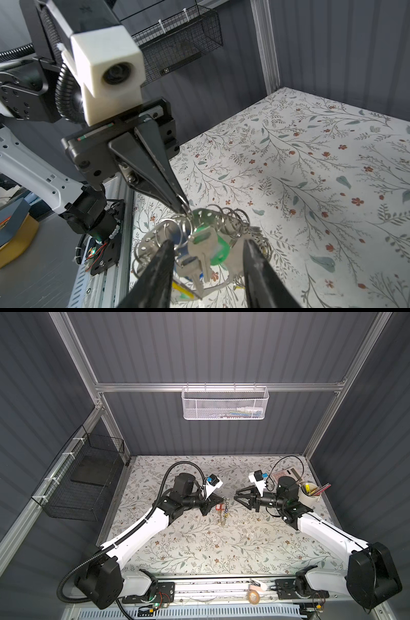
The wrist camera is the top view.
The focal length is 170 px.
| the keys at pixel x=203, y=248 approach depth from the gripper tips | 2.5 centimetres |
